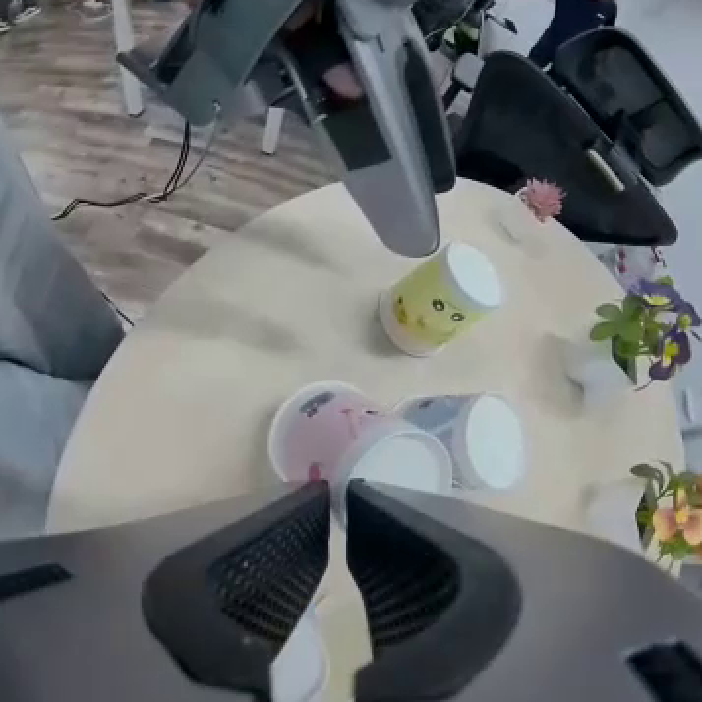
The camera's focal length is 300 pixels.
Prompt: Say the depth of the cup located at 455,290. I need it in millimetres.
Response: approximately 178 millimetres

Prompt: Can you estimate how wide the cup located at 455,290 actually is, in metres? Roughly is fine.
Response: approximately 0.05 metres

